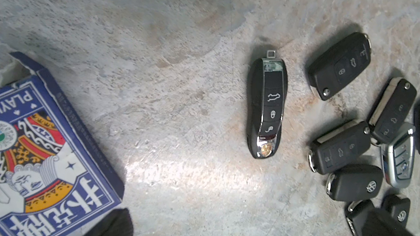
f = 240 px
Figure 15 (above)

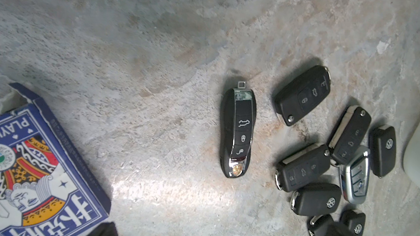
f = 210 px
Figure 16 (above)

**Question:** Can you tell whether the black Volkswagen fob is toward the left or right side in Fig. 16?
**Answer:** right

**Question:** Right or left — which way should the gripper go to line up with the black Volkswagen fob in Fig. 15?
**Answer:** right

